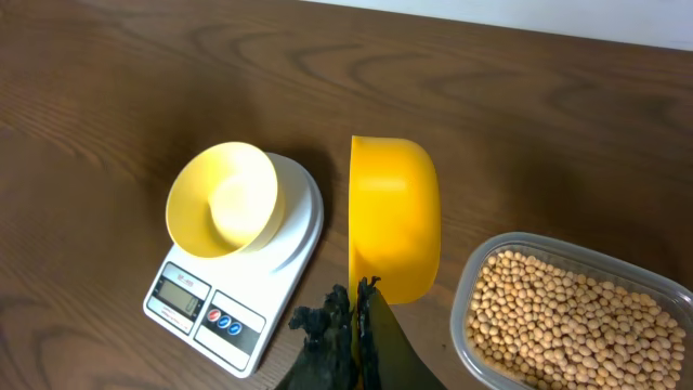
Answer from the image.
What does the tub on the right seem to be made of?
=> It seems to be made of clear plastic.
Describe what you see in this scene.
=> A white digital scale with a yellow bowl on it sits on a dark wood-grain surface. A bright yellow scoop is held in front of the camera by a dark gripper. On the right is a clear tub holding many small, round, beige beans or chickpeas.
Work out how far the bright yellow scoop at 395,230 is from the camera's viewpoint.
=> 111 millimeters
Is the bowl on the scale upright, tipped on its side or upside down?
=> Tilted, with its opening facing up
